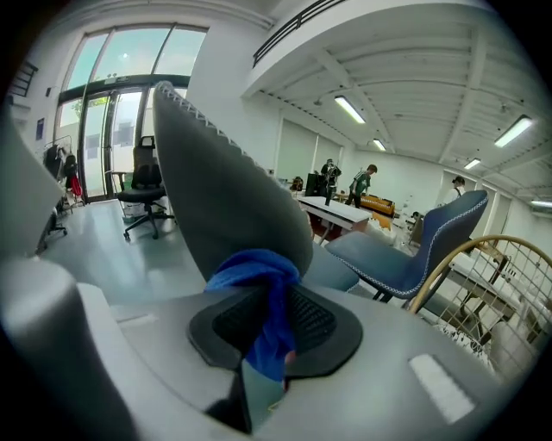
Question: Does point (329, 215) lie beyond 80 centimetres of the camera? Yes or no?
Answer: yes

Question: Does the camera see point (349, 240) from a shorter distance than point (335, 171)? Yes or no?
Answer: yes

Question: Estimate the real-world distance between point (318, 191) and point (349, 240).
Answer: 347.0 centimetres

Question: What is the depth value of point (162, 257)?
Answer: 85.3 centimetres

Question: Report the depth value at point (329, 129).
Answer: 399.4 centimetres

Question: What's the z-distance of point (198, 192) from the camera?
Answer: 10.8 centimetres

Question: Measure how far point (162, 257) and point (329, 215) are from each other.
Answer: 143.5 centimetres

